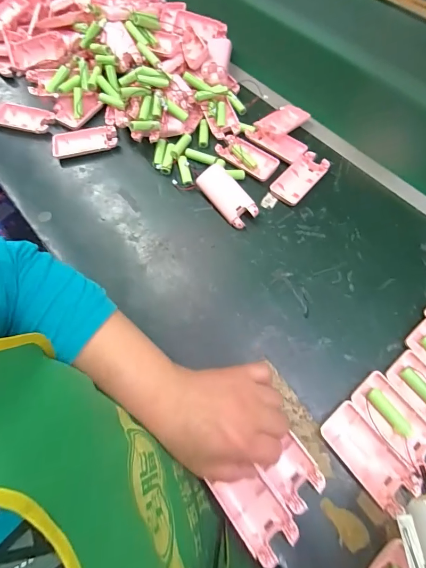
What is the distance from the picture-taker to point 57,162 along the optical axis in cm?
51.4

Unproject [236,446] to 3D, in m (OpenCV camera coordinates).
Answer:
(0.021, 0.132, 0.312)

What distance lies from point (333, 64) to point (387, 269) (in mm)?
409

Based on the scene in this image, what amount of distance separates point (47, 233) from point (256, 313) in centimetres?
30.1

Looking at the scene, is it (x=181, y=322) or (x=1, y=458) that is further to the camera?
(x=181, y=322)

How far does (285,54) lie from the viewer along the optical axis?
583mm

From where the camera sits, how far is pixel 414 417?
0.37 metres

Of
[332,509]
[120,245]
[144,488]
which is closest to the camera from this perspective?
[144,488]

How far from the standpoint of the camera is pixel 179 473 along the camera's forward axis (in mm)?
356

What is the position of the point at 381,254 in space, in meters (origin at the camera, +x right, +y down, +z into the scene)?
(0.224, -0.041, 0.437)

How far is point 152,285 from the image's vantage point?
435 mm

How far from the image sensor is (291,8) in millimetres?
684

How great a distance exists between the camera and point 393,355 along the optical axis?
1.286ft

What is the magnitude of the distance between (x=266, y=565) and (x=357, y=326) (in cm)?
23.8

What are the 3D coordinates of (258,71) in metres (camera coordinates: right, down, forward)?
(0.090, -0.422, 0.608)

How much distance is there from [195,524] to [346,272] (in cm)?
30.5

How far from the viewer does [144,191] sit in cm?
49.7

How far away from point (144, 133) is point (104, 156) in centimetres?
7.3

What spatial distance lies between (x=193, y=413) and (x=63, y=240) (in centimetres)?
29.4

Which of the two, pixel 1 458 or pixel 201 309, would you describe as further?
pixel 201 309

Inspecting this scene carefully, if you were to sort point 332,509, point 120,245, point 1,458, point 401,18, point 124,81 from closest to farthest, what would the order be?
point 1,458 → point 332,509 → point 120,245 → point 124,81 → point 401,18

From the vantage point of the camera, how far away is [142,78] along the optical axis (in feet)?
1.64

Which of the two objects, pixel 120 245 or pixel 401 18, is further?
pixel 401 18
